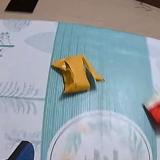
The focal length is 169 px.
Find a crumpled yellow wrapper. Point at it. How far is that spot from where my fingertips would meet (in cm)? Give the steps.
Where the fingertips would meet: at (101, 139), depth ≈ 13.1 cm
Crumpled yellow wrapper: at (75, 76), depth ≈ 32.6 cm
Ahead = object depth − fingertip depth = 32.6 − 13.1 = 19.5 cm
Right of the fingertips ≈ -5.1 cm
Down from the fingertips ≈ -7.1 cm
Total distance = √(ahead² + right² + down²) = √(19.5² + (-5.1)² + (-7.1)²) = 21.4 cm
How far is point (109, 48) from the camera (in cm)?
40.2
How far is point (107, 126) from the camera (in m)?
0.338
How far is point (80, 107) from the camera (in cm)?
33.5
